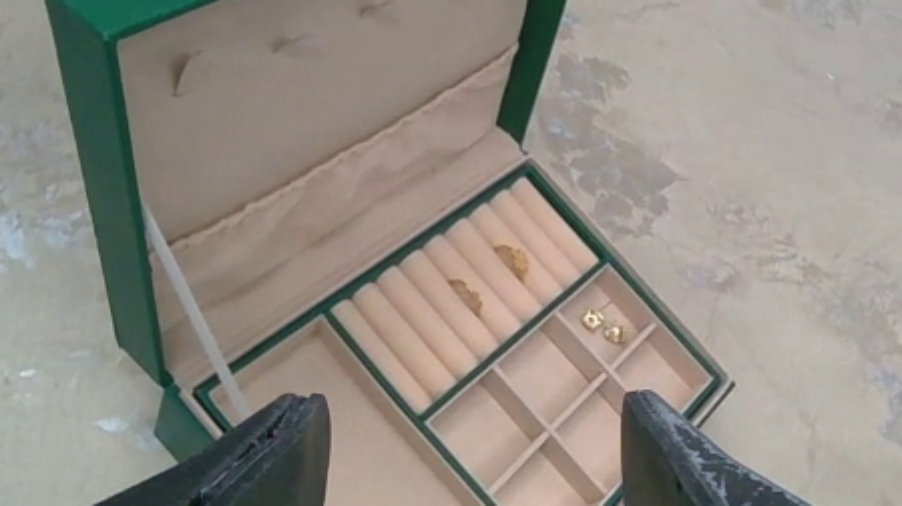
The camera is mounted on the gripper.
<question>With a tolerance of 5 centimetres, is the gripper pointed at the lid @ 264,35?</question>
<answer>no</answer>
<question>Does the green jewelry box @ 352,258 appear on the left or right relative to the tool tip?</question>
<answer>left</answer>
<question>what's the forward distance to the green jewelry box @ 352,258 from the fingertips along the gripper's pointing direction
[cm] Roughly is fine. Write numbers in words.</question>
<answer>nineteen centimetres</answer>
